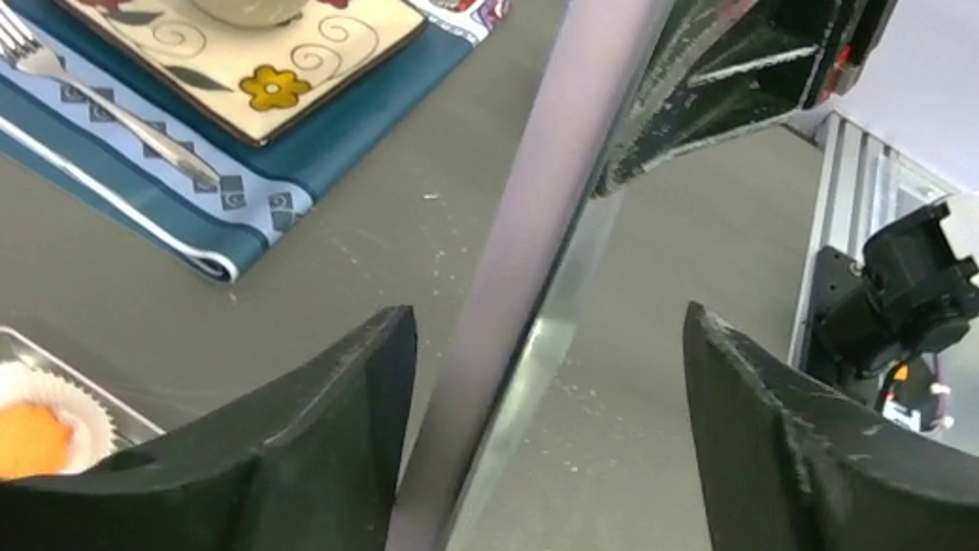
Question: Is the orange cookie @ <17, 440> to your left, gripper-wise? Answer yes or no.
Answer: yes

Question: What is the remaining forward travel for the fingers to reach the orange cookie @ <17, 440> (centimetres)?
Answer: Only counting the approach direction, the orange cookie @ <17, 440> is forward of the fingertip plane by 6.5 cm.

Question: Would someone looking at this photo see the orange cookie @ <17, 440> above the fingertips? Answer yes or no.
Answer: No.

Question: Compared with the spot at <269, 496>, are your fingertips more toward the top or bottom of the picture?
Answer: The fingertips are closer to the top edge than the spot at <269, 496>.

